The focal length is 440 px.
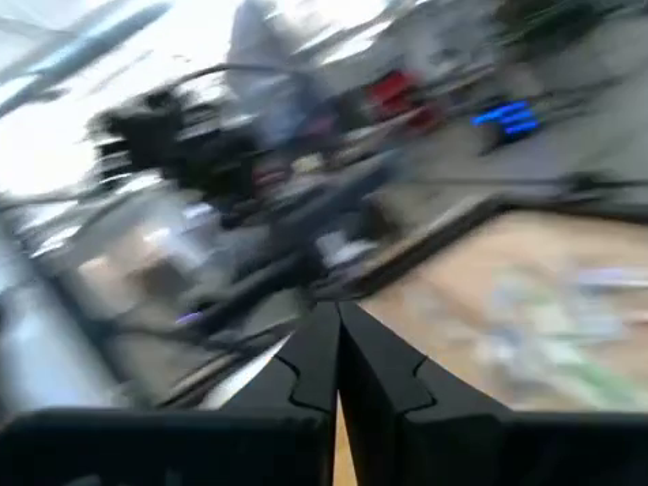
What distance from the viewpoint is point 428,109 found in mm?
4528

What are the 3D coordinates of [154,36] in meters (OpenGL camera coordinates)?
(-1.546, 1.886, -3.924)

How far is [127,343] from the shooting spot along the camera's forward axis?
0.766 m

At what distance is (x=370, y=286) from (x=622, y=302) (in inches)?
16.19

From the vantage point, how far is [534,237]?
0.640m

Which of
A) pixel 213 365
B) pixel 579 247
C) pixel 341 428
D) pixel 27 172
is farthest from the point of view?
pixel 27 172

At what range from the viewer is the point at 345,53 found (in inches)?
173.54

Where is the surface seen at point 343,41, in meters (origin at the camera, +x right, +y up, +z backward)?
(0.189, 1.994, -4.400)

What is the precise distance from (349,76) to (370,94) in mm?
283

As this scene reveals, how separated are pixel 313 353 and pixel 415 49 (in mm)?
4906

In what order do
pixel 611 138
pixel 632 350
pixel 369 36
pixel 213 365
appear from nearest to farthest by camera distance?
pixel 632 350, pixel 213 365, pixel 611 138, pixel 369 36

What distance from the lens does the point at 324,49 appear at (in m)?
4.368

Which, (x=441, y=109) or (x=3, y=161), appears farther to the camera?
(x=441, y=109)

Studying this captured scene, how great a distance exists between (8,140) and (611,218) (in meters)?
4.569

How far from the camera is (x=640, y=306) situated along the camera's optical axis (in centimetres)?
40.1

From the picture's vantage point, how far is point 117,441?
0.034 m

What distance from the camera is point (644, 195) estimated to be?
7.860 ft

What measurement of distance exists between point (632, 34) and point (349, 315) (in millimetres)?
4895

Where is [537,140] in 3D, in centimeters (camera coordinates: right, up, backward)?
(198.7, 95.6, -427.3)

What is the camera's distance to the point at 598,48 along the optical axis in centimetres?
399.6

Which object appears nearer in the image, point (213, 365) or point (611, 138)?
point (213, 365)

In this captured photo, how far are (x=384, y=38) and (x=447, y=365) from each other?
14.949ft
